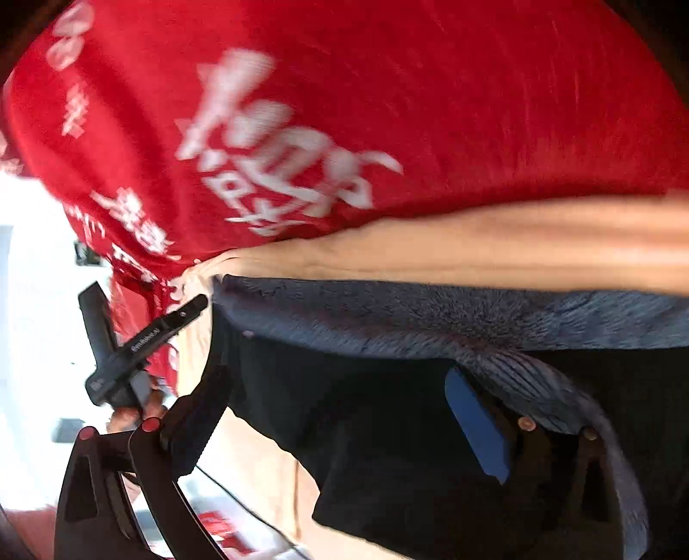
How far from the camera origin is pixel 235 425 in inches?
13.56

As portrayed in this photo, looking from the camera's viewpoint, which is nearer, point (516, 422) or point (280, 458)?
point (516, 422)

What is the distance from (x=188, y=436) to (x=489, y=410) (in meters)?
0.098

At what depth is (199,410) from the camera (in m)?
0.079

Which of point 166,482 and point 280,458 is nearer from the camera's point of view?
point 166,482

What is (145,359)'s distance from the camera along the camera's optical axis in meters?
0.236

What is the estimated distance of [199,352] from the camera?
498mm

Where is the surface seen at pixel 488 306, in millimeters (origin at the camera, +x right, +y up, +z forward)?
(93, -10, 147)

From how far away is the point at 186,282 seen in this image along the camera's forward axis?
56.5cm

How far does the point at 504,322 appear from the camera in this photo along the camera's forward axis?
13.8 cm

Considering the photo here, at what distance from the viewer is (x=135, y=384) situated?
0.712ft

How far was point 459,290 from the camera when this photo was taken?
6.36 inches

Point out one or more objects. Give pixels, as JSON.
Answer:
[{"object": "peach cloth", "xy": [474, 246]}, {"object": "fuzzy band", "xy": [538, 379]}]

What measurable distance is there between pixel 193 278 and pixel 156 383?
0.337 m

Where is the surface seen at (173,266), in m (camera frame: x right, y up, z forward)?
(-0.372, 0.056, 0.507)

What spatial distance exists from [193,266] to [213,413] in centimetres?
53.4

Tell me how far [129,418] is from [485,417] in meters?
0.328
